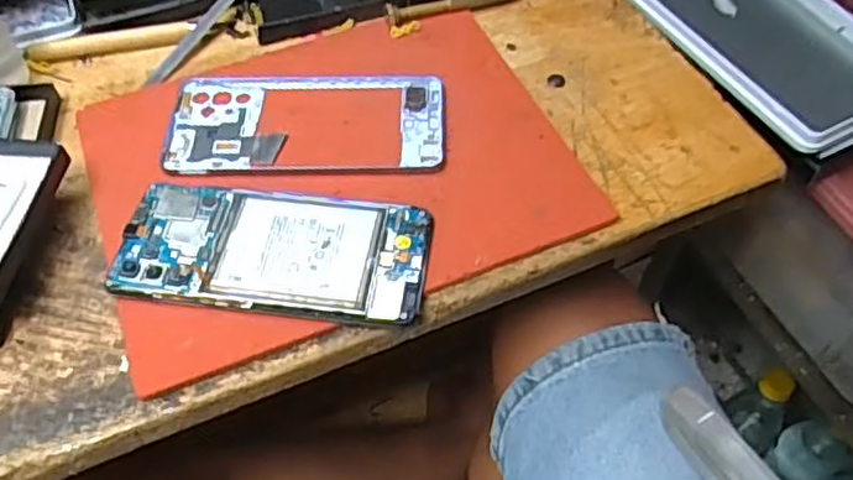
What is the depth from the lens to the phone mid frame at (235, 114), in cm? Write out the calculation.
Edge pixels: (170, 126), (444, 121)
Actual span across the view ≈ 16.0 cm
Span in pixels = sqrt((444 - 170)^2 + (126 - 121)^2) = 274 px
Focal length ≈ 770 px
Depth = focal length * actual span / span in pixels = 770 * 16.0 / 274 = 45.0 cm
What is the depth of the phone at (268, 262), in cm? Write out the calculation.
Edge pixels: (121, 238), (426, 271)
Actual span across the view ≈ 15.5 cm
Span in pixels = sqrt((426 - 121)^2 + (271 - 238)^2) = 307 px
Depth = focal length * actual span / span in pixels = 770 * 15.5 / 307 = 38.9 cm
